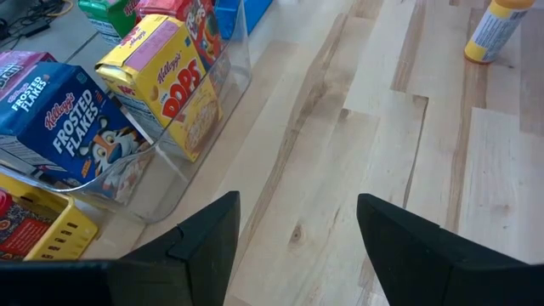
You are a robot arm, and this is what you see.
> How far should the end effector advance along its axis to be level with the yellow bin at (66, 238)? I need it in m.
roughly 0.102 m
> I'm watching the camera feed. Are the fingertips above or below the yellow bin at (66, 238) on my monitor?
above
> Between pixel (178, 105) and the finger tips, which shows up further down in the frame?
the finger tips
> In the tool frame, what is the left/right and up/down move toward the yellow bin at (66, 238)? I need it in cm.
left 19.3 cm, down 9.4 cm
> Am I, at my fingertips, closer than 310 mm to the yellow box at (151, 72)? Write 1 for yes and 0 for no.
1
